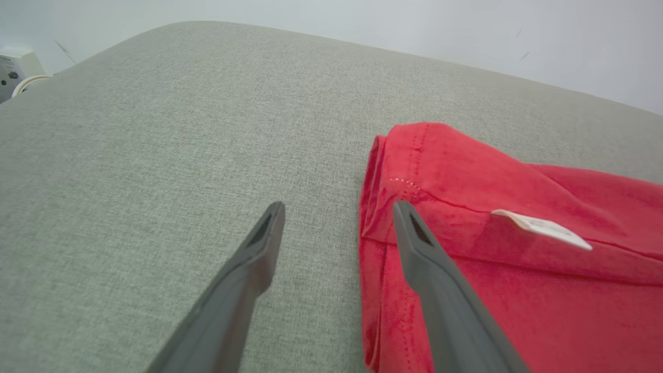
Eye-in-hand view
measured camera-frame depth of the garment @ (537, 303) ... 12.3cm
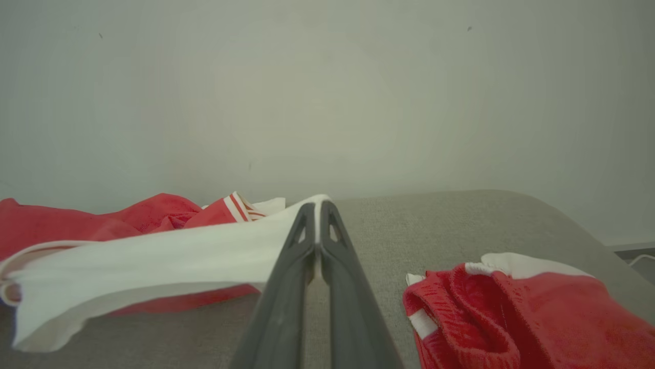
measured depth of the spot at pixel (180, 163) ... 47.8cm
